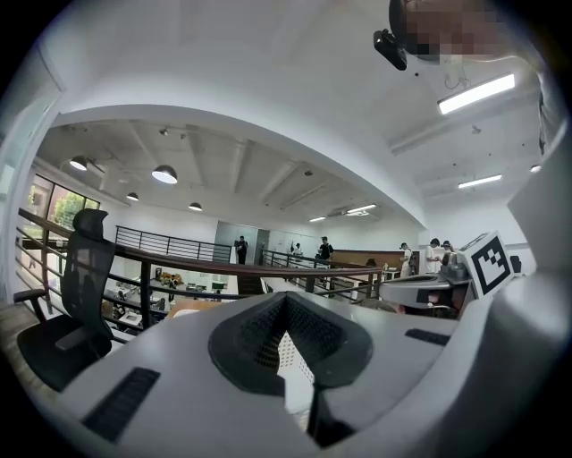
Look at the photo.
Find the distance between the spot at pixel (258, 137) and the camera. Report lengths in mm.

1147 millimetres or so.

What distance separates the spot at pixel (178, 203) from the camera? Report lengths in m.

The depth is 5.123 metres.

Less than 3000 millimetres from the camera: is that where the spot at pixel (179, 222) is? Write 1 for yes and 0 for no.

0

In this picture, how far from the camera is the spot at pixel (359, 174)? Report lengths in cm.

The depth is 156.5 centimetres.

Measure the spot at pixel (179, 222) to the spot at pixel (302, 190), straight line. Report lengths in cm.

565.8 centimetres or so.

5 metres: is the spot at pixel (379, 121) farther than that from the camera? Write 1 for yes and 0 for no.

0

